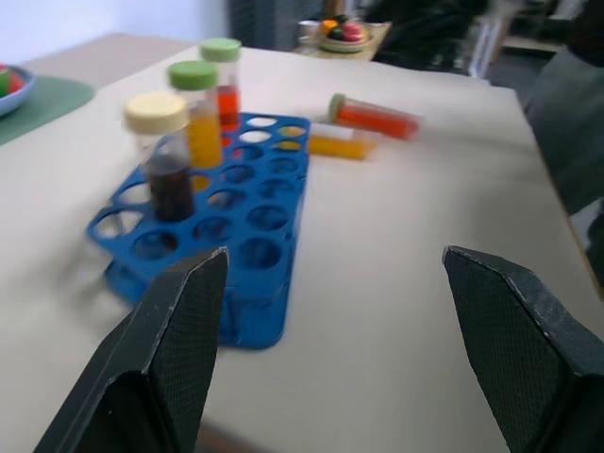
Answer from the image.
<question>distance camera the surface at column 573, row 234
Options: 0.324 m | 0.155 m</question>
<answer>0.324 m</answer>
<question>Give an estimate of the distance between the surface at column 155, row 295 and the surface at column 573, row 234.
Options: 1.530 m | 0.749 m | 0.367 m</question>
<answer>0.367 m</answer>
<question>Next: the surface at column 487, row 332 or the surface at column 289, row 190, which is closer to the camera?
Options: the surface at column 487, row 332 | the surface at column 289, row 190</question>
<answer>the surface at column 487, row 332</answer>
